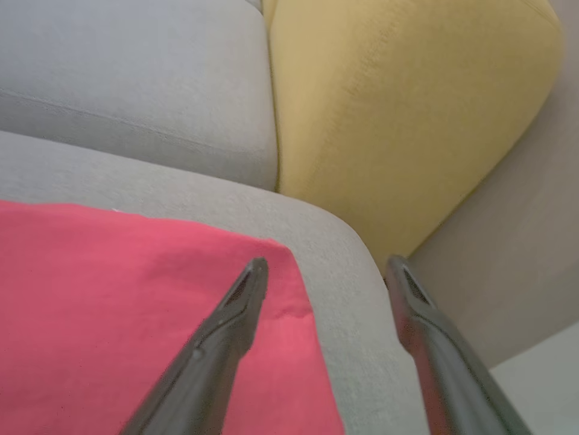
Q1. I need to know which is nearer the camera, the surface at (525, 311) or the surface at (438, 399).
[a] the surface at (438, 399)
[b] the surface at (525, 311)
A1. a

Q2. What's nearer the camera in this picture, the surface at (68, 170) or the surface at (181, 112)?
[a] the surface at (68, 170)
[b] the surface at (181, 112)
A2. a

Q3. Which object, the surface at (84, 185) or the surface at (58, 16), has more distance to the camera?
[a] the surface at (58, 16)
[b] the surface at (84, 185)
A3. a

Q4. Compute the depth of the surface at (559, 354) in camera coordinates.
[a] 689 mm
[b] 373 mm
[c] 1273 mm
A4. b

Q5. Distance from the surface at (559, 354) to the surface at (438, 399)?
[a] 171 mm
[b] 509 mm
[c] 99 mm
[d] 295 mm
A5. b

